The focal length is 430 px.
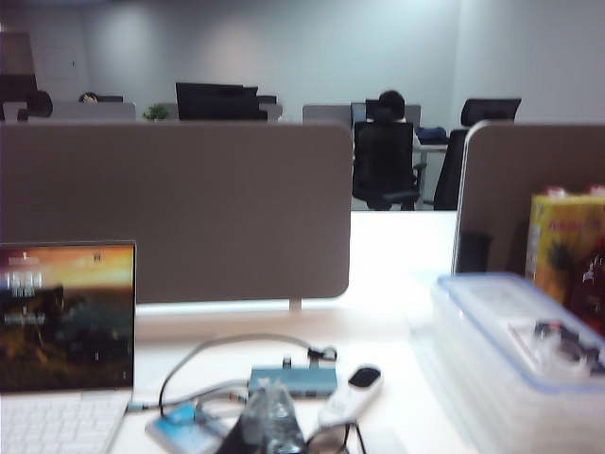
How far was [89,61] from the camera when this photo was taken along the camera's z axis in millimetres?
4756

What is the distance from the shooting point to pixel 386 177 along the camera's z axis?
3.343m

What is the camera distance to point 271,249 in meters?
0.771

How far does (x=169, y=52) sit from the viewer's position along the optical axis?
4677mm

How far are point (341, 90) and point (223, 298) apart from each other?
4213mm

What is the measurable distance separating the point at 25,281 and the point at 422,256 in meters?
0.858

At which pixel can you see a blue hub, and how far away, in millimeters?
(294, 381), 587 millimeters

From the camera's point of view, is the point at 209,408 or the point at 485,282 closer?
the point at 209,408

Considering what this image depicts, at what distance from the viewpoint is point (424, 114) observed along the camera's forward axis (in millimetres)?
4678

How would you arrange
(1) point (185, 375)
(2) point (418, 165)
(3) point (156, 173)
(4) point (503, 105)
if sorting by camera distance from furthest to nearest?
1. (2) point (418, 165)
2. (4) point (503, 105)
3. (3) point (156, 173)
4. (1) point (185, 375)

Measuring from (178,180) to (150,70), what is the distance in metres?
4.587

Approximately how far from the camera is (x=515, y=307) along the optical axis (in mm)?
585

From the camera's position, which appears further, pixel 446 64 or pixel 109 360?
pixel 446 64

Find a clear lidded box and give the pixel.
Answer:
(515, 351)

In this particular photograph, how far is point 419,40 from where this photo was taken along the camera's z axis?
14.724ft

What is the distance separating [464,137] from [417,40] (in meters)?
2.542

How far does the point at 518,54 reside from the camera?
329.0cm

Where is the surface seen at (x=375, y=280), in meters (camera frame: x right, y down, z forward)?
(0.151, 0.123, 0.959)

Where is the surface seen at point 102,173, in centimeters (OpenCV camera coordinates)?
(-34.0, -8.6, 71.5)
